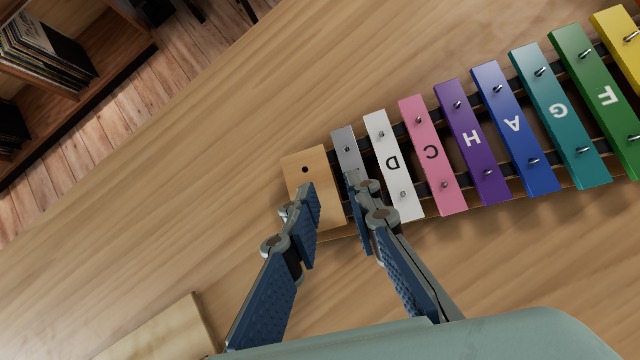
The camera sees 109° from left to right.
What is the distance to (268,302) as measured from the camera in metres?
0.089

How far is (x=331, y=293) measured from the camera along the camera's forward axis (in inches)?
10.12

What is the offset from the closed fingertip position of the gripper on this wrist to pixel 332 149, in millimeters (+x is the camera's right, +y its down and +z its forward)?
(4, -47, 71)

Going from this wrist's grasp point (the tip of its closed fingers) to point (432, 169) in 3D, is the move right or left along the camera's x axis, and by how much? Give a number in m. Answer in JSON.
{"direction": "right", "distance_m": 0.094}

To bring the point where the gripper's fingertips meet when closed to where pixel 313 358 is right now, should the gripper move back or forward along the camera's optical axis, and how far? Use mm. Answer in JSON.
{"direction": "back", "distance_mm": 129}

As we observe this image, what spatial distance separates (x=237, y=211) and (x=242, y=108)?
5.48 inches

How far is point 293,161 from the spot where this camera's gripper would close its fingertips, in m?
0.087

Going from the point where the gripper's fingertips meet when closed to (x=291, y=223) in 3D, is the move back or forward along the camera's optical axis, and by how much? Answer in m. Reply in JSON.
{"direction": "back", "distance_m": 0.039}

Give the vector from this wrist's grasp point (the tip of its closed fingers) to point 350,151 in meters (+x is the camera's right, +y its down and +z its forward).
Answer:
(0.021, -0.044, 0.059)

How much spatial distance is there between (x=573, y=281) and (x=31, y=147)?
7.721 feet

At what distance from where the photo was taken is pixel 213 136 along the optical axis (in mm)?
319

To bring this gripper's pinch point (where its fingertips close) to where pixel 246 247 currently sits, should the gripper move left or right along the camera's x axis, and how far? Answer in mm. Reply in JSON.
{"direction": "left", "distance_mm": 99}

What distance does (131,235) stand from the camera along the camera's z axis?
32.1 cm

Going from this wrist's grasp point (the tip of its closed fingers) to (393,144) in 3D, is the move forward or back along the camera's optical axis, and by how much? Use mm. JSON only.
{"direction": "forward", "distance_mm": 52}

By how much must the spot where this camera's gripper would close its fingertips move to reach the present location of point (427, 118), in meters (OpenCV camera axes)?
(0.093, -0.074, 0.049)

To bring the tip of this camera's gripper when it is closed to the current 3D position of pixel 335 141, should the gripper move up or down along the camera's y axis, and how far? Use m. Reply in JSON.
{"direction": "up", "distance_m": 0.054}

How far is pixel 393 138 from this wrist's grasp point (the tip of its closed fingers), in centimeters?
9.8

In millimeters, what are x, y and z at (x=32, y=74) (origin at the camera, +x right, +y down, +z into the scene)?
(-1506, -553, 1215)

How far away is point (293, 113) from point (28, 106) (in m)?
2.210

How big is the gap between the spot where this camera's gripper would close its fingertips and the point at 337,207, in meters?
0.056
